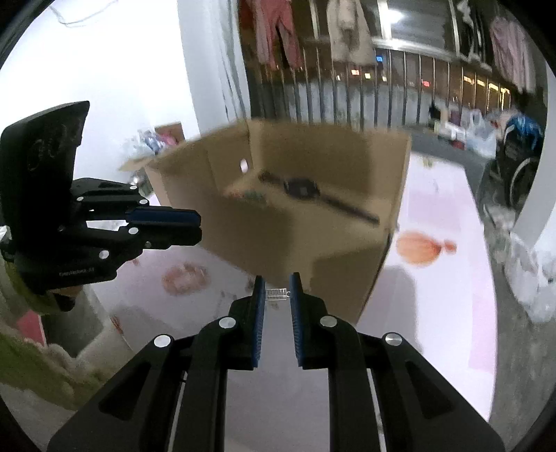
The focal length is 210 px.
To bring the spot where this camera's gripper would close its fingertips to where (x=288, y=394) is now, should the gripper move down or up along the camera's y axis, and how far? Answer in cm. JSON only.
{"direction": "down", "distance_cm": 9.8}

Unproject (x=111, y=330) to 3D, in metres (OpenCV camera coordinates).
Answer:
(-0.205, 0.125, 0.188)

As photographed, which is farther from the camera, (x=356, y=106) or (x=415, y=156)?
(x=356, y=106)

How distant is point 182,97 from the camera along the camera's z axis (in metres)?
1.095

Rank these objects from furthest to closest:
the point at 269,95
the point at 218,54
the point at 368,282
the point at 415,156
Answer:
1. the point at 269,95
2. the point at 218,54
3. the point at 415,156
4. the point at 368,282

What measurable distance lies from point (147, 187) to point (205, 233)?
1238 mm

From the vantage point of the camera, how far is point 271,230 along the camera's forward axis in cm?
15.2

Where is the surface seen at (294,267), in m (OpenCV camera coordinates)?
(0.016, 0.030, 0.169)

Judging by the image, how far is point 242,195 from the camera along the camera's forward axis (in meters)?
0.369

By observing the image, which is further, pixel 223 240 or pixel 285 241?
pixel 223 240

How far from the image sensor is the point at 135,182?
1.129 meters

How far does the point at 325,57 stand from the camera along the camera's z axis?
5.367 ft

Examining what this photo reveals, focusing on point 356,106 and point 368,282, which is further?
point 356,106

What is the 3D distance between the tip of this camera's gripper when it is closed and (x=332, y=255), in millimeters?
41

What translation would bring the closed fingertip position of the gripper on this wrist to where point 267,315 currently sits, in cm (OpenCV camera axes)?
(-0.9, 4.7, 7.0)

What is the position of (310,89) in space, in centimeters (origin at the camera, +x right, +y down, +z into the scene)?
(38.7, -156.4, 199.2)

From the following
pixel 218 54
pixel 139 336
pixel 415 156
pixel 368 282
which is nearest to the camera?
pixel 368 282

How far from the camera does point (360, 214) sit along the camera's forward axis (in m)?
0.288

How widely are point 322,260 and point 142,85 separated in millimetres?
1820

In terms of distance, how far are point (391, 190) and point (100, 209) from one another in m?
0.363

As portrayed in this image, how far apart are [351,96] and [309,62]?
587 mm

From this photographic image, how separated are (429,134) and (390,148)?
98.0 centimetres

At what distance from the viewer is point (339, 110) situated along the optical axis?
6.574ft

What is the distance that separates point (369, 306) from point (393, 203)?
18.7 cm

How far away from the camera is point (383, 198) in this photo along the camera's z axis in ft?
1.016

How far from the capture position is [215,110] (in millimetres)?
1272

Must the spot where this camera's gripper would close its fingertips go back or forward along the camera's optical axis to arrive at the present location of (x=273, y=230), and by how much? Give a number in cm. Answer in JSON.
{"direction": "forward", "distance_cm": 2.1}
